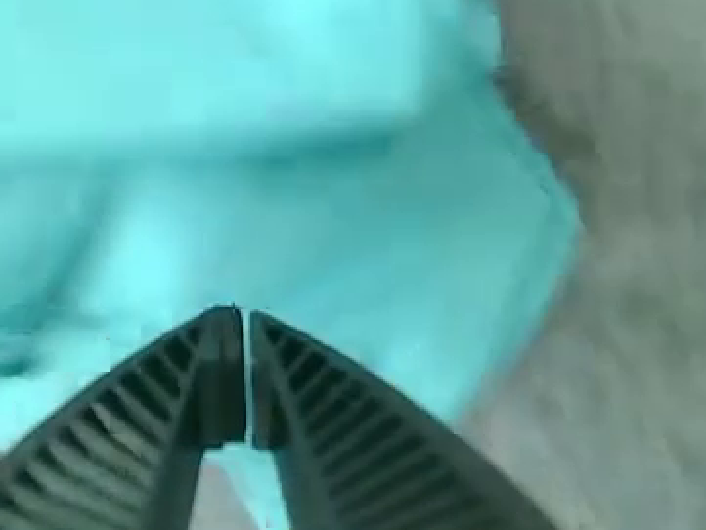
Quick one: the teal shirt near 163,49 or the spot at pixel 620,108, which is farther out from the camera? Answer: Probably the spot at pixel 620,108.
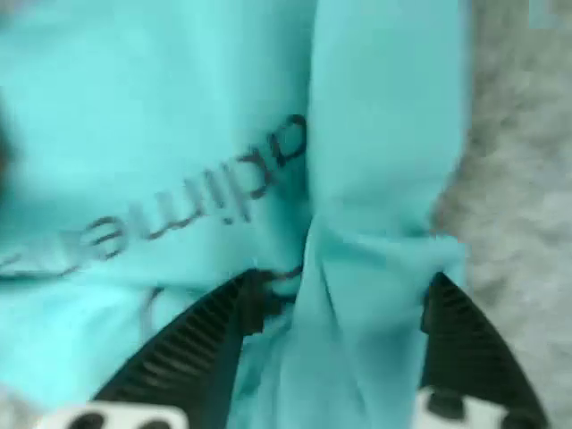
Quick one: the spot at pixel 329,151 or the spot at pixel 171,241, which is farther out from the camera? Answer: Probably the spot at pixel 171,241.
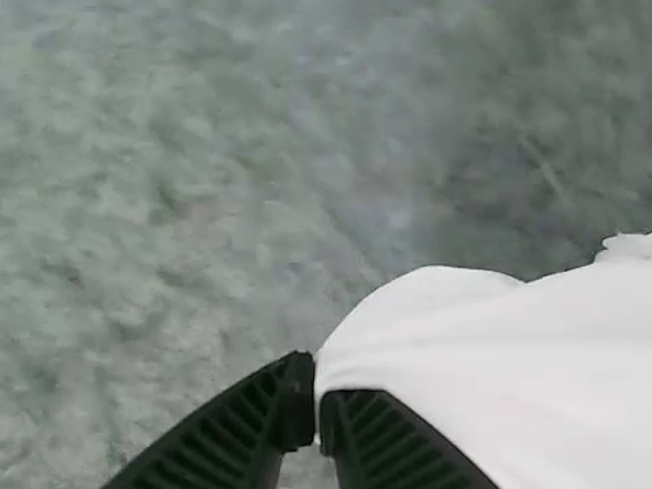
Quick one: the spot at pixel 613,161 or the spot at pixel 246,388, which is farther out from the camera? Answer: Probably the spot at pixel 613,161.
